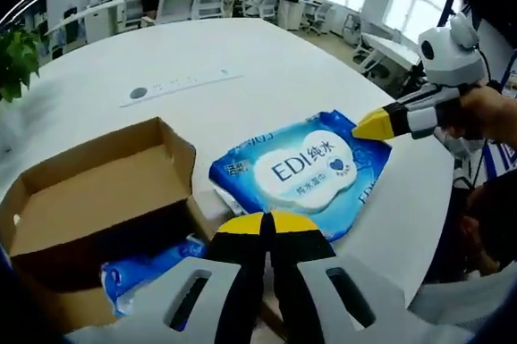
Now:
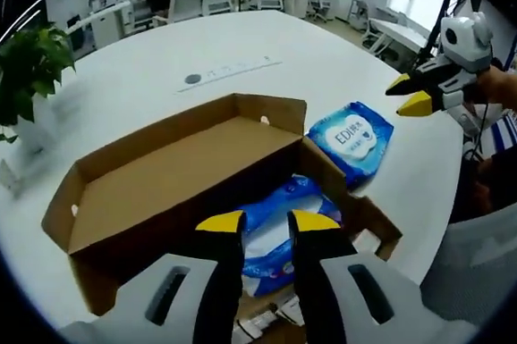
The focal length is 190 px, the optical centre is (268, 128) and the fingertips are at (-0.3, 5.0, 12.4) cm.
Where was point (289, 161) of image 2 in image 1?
[178, 221]
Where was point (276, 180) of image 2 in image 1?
[170, 237]
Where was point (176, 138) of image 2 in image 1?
[102, 161]
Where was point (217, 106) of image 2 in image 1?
[137, 132]
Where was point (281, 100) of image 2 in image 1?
[181, 142]
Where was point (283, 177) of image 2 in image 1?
[180, 236]
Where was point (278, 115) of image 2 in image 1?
[178, 159]
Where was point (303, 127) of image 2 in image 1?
[191, 183]
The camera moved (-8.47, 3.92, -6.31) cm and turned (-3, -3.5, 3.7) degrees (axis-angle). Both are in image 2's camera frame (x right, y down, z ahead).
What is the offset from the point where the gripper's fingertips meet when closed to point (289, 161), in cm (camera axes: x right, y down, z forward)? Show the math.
Same point in image 1: (178, 221)
Lens distortion: too large to triangulate
Depth by eye ~ 20.5 cm
Right of the camera = (x - centre x) * depth / focal length = (289 - 268) * 20.5 / 190 = 2.3 cm
Down from the camera = (y - centre y) * depth / focal length = (161 - 128) * 20.5 / 190 = 3.6 cm
Offset = (right, down, depth) - fingertips = (2.3, 3.6, 20.5) - (-0.3, 5.0, 12.4) = (2.6, -1.4, 8.1) cm
Between the fingers? no
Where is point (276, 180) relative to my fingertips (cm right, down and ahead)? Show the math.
Same point in image 1: (170, 237)
Lens distortion: too large to triangulate
Depth by eye ~ 21.0 cm
Right of the camera ~ 0.9 cm
Down from the camera ~ 5.9 cm
Offset = (right, down, depth) - fingertips = (0.9, 5.9, 21.0) - (-0.3, 5.0, 12.4) = (1.2, 0.9, 8.6) cm
Between the fingers? no
